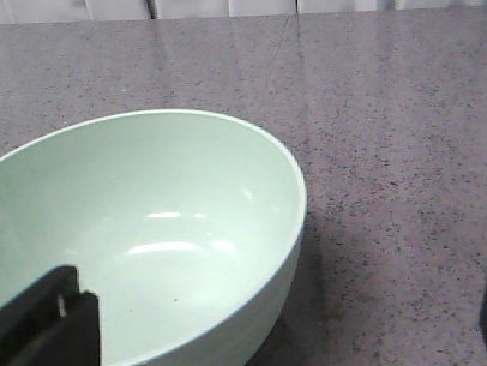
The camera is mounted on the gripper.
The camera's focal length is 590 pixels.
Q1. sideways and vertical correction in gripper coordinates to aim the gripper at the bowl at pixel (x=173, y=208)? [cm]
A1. Left: 7 centimetres, down: 11 centimetres

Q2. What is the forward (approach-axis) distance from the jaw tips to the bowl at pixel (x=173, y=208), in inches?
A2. ~10 inches

